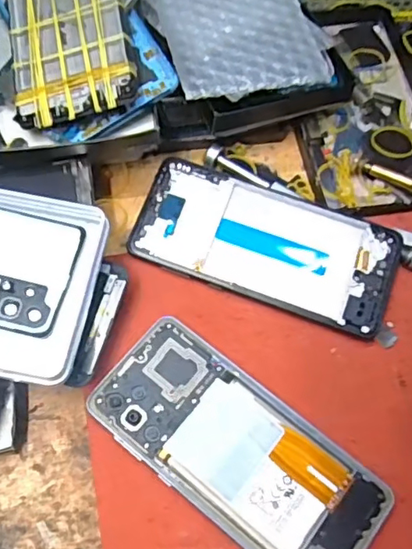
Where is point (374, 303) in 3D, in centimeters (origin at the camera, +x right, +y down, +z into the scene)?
(10.0, 1.8, 34.4)

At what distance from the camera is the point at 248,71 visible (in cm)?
34.2

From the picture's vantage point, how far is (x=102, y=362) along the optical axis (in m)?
0.316

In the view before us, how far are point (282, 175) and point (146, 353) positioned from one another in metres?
0.159

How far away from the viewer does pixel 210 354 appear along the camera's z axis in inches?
12.71

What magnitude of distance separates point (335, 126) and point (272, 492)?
0.253 m

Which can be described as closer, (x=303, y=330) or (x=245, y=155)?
(x=303, y=330)

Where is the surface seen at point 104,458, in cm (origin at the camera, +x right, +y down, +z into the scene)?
(-5.4, 9.8, 29.8)

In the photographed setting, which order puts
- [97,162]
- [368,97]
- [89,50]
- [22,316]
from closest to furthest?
[22,316]
[89,50]
[97,162]
[368,97]

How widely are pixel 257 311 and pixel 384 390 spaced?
0.085 m

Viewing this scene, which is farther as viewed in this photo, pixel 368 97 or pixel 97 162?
pixel 368 97

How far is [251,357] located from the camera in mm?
331

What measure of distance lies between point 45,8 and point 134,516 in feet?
0.960

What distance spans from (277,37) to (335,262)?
0.466 ft

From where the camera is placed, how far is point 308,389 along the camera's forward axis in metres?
0.326

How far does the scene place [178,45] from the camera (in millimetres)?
342

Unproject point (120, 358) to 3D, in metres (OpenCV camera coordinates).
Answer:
(-0.048, 0.048, 0.318)

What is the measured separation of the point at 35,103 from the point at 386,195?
23.3cm

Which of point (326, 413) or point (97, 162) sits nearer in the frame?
point (326, 413)

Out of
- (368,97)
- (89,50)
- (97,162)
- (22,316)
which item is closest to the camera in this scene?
(22,316)

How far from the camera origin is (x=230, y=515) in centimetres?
28.4

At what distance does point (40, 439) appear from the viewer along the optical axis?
12.00 inches

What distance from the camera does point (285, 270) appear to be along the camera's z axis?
0.348 m
